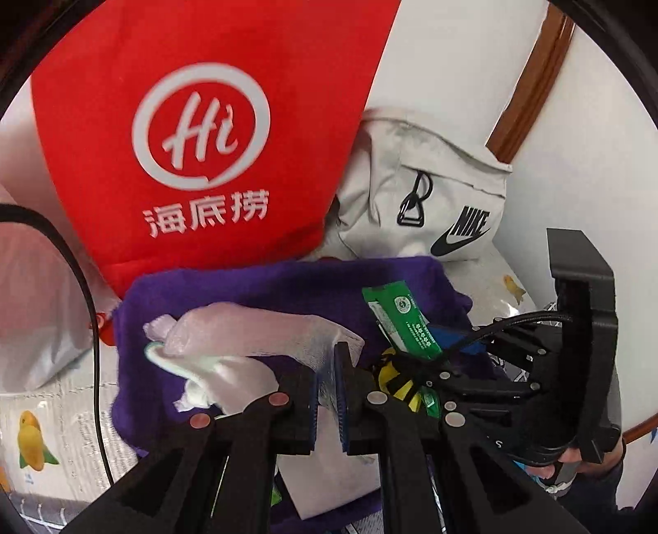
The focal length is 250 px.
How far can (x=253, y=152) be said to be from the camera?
143mm

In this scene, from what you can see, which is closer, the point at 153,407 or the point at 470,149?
the point at 153,407

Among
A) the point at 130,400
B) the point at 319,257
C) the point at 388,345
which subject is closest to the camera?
the point at 130,400

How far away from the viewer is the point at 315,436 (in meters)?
0.069

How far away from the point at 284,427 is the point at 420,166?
0.860 ft

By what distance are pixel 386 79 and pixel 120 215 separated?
34.1cm

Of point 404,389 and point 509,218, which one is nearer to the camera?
point 404,389

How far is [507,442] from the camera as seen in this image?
8.3 centimetres

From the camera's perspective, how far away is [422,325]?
20.7 cm

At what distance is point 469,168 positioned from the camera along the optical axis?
259 millimetres

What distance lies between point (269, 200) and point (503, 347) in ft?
0.709

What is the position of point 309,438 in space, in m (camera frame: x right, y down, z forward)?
(-0.005, 0.047, 0.067)

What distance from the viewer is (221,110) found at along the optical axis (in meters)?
0.110

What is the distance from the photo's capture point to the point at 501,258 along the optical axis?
0.432 meters

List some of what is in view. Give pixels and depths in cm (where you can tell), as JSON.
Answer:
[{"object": "sheer pinkish pouch", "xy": [247, 341]}, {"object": "sachet", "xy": [401, 325], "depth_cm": 20.2}]

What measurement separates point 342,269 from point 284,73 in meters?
0.182

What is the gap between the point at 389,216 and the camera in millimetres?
258

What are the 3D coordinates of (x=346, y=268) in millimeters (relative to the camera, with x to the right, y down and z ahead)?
(22, -16, 249)
